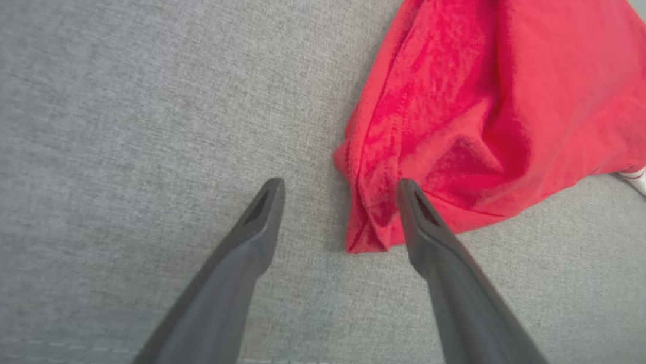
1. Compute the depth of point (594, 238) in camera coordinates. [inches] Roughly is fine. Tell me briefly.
Relative to the camera, point (594, 238) sits at a depth of 8 in.
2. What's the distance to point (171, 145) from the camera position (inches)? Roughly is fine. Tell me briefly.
From the viewpoint of this photo, point (171, 145) is 4 in away.
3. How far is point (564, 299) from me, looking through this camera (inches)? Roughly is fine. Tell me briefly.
Seen from the camera, point (564, 299) lies at a depth of 7 in.
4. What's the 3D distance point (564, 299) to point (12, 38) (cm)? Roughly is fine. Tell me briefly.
The actual distance between point (564, 299) and point (12, 38) is close to 30 cm.
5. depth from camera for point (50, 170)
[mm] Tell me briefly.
The camera sees point (50, 170) at a depth of 91 mm.
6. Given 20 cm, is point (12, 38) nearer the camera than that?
yes
